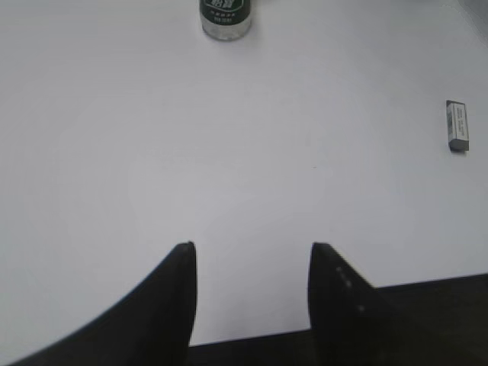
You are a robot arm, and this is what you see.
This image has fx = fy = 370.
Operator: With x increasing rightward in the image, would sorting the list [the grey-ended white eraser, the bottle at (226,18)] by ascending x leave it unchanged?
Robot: no
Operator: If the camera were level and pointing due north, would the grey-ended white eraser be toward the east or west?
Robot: east
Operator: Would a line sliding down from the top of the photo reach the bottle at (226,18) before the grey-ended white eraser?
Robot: yes
